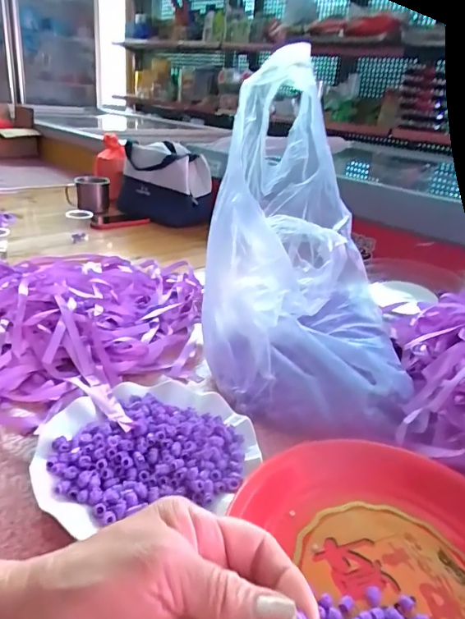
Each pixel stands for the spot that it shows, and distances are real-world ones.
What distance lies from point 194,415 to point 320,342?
161 mm

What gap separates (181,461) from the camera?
38.1 centimetres

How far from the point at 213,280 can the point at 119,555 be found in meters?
0.33

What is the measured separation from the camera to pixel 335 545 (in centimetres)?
34.2

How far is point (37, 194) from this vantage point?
132.2 centimetres

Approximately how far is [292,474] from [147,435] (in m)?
0.13

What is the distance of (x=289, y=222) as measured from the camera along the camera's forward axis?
554 mm

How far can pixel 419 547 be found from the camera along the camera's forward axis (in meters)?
0.35

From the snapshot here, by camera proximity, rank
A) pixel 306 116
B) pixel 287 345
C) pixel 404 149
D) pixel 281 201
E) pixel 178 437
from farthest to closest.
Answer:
pixel 404 149, pixel 281 201, pixel 287 345, pixel 306 116, pixel 178 437

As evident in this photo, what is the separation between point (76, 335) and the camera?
53.7 cm

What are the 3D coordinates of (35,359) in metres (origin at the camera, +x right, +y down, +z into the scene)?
(-0.218, 0.055, 0.513)

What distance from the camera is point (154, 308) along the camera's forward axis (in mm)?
636

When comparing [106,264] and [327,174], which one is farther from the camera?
[106,264]

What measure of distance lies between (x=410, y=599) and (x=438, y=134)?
264.0 cm

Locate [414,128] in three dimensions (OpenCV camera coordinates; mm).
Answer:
(986, -982, 2512)

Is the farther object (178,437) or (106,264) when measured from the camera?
(106,264)

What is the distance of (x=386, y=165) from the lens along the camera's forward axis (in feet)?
7.65

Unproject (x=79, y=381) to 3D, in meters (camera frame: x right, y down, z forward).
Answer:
(-0.158, 0.074, 0.479)

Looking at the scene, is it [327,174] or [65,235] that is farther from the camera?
[65,235]

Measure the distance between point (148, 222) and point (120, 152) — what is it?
36.7 cm

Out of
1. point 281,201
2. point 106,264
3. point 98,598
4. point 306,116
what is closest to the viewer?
point 98,598

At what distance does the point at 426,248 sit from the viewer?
846 millimetres

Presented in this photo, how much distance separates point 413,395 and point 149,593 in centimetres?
35.7
